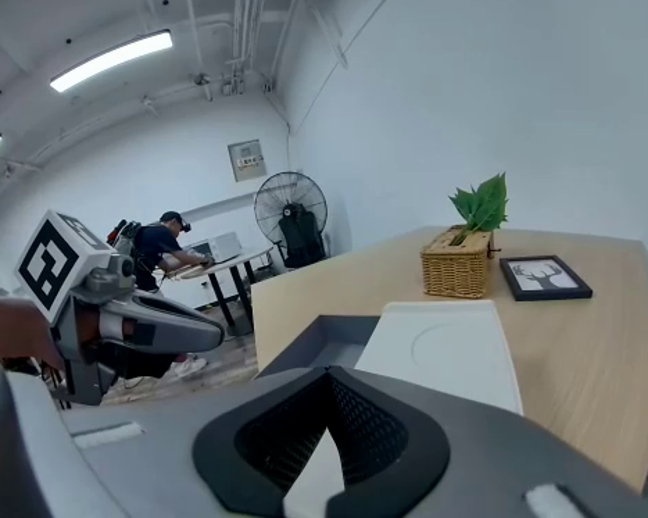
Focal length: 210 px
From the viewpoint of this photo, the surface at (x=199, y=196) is 276.3 centimeters away.
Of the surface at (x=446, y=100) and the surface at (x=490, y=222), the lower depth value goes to the surface at (x=490, y=222).
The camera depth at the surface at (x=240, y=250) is 203.8 centimeters.
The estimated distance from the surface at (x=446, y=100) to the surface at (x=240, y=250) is 200.5 centimeters.
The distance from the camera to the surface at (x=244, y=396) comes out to 6.7 centimeters.
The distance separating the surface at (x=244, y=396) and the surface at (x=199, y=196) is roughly 337.7 centimeters.
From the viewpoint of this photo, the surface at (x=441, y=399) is 6.1 centimeters away.
